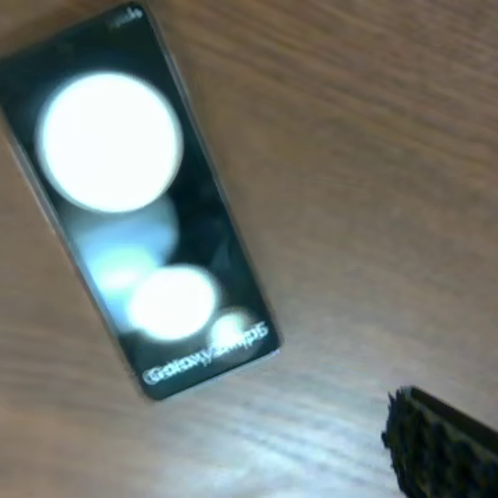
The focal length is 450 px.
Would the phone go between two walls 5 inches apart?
yep
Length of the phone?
roughly 6.5 inches
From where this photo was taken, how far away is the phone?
roughly 7.3 inches
